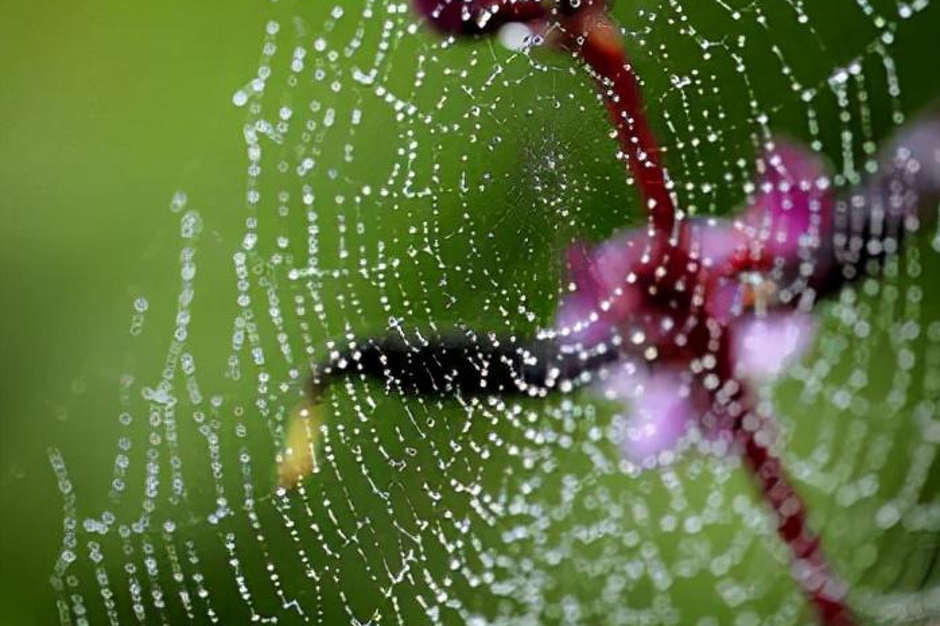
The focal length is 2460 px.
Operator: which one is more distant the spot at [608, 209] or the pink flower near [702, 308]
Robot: I'd go with the spot at [608, 209].
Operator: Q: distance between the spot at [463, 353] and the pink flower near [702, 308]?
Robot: They're about 2.1 centimeters apart.
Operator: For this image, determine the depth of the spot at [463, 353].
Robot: I'd estimate 19.0 centimeters.
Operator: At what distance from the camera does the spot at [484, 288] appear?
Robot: Depth: 28.4 centimeters.
